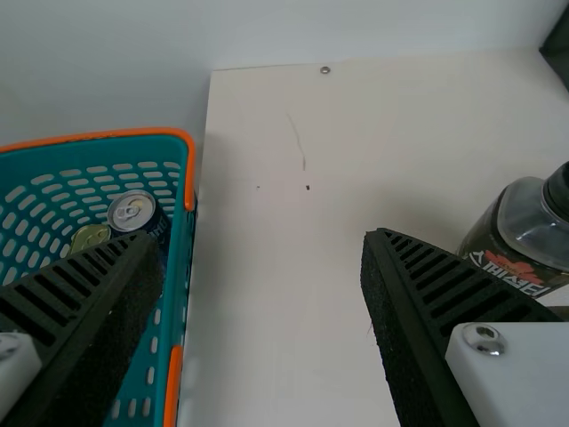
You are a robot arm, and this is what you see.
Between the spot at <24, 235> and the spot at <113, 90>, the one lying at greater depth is the spot at <113, 90>.
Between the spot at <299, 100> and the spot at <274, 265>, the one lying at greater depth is the spot at <299, 100>.
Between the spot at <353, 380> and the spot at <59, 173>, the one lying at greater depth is the spot at <59, 173>.
